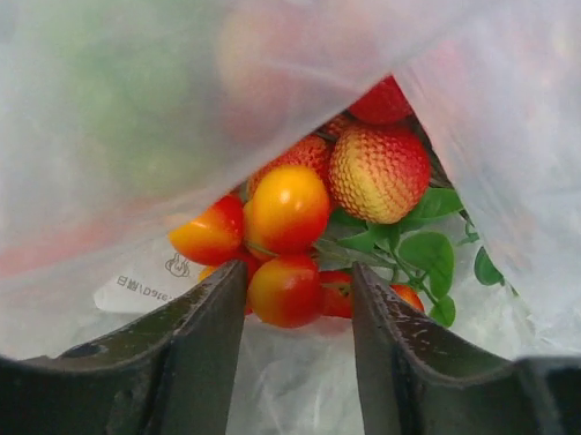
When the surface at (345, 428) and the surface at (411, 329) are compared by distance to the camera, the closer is the surface at (411, 329).
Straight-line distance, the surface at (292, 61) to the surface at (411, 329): 121 millimetres.
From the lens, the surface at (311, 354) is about 184 millimetres away.
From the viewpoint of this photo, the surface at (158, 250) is 175 millimetres away.
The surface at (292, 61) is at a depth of 176 millimetres.
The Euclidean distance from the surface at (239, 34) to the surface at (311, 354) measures 132 millimetres.
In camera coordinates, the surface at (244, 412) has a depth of 169 millimetres.
